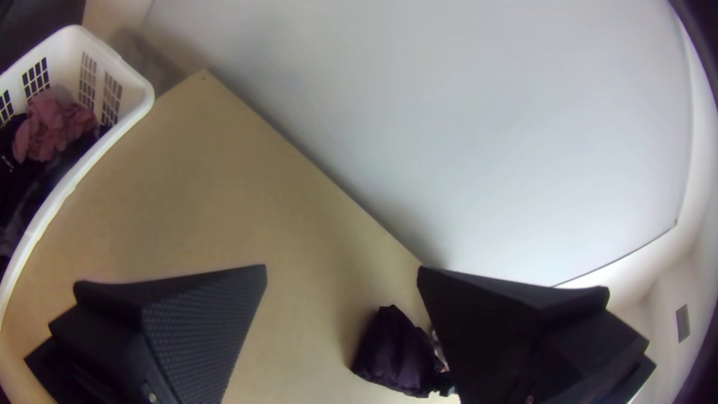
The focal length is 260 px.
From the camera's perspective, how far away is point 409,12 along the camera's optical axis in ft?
1.28

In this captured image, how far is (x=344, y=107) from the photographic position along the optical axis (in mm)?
593

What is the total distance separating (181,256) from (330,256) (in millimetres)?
298

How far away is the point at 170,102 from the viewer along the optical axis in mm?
379

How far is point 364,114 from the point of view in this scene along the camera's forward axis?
0.59 metres

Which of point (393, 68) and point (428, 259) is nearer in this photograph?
point (393, 68)

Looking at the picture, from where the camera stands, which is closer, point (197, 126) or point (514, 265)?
point (197, 126)

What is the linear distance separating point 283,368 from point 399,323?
0.29m

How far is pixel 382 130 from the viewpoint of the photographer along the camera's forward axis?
2.016ft

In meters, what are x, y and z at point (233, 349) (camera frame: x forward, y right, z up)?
(0.076, -0.038, -0.051)

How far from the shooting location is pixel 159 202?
0.32 m

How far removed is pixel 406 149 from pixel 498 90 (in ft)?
0.92

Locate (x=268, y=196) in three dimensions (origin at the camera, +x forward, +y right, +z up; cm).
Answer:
(47.2, -13.7, 2.0)

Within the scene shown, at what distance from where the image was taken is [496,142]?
54.0 cm

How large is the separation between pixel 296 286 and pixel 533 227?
2.545ft

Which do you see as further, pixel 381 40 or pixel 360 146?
pixel 360 146

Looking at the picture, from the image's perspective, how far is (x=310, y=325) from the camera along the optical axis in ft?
1.40
